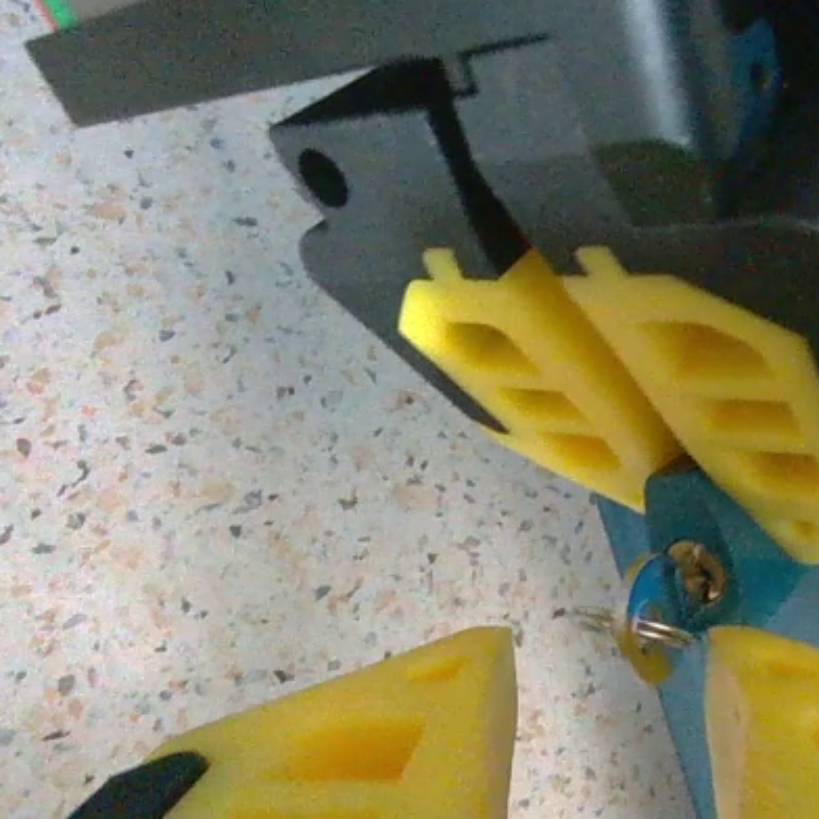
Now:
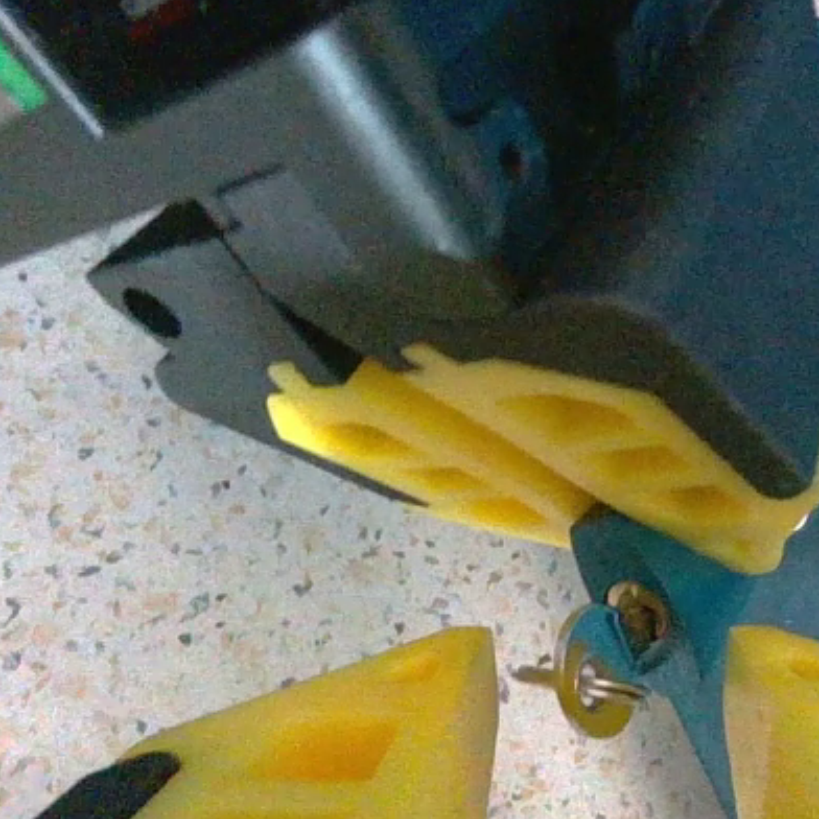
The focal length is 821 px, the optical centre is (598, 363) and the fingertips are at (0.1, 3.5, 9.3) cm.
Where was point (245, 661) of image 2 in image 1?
[287, 561]
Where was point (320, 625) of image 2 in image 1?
[359, 541]
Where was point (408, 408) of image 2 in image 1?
[547, 316]
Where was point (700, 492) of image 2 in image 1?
[793, 459]
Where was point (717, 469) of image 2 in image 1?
out of view
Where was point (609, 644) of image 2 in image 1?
[666, 595]
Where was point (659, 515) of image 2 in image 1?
[738, 478]
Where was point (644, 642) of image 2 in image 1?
[696, 603]
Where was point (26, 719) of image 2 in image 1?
[82, 578]
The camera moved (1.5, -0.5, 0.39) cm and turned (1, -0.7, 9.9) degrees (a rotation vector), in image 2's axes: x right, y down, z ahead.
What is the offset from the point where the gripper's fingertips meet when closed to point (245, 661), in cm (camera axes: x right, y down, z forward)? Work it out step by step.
Same point in image 1: (287, 561)
Lens distortion: small
Without the rotation = (287, 561) rotated by (-1, 0.7, -9.9) degrees = (337, 625)
Parallax in x = 337 − 245 = 92 px
Pixels from centre = 337 − 598 = -261 px
Depth = (focal length × move right − pixels from centre × move ahead) ÷ parallax = (821 × 1.5 − (-261) × 0.39) ÷ 92 = (1231.5 − (-101.79)) ÷ 92 = 1333.29 ÷ 92 = 14.5 cm
Right of the camera = (x − centre x) × depth ÷ focal length = (245 − 598) × 14.5 ÷ 821 = -6.2 cm
Down from the camera = (y − centre y) × depth ÷ focal length = (661 − 363) × 14.5 ÷ 821 = 5.3 cm
From the fingertips = (right, down, depth) − fingertips = (-6.2, 5.3, 14.5) − (0.1, 3.5, 9.3) = (-6.3, 1.8, 5.2) cm
Between the fingers? no
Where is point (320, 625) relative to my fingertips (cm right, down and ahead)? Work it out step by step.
Same point in image 1: (359, 541)
Lens distortion: small
Without the rotation = (359, 541) rotated by (-1, 0.7, -9.9) degrees = (404, 593)
Parallax in x = 404 − 320 = 84 px
Pixels from centre = 404 − 598 = -194 px
Depth = (focal length × move right − pixels from centre × move ahead) ÷ parallax = (821 × 1.5 − (-194) × 0.39) ÷ 84 = (1231.5 − (-75.66)) ÷ 84 = 1307.16 ÷ 84 = 15.6 cm
Right of the camera = (x − centre x) × depth ÷ focal length = (320 − 598) × 15.6 ÷ 821 = -5.3 cm
Down from the camera = (y − centre y) × depth ÷ focal length = (625 − 363) × 15.6 ÷ 821 = 5.0 cm
From the fingertips = (right, down, depth) − fingertips = (-5.3, 5.0, 15.6) − (0.1, 3.5, 9.3) = (-5.4, 1.5, 6.3) cm
Between the fingers? no
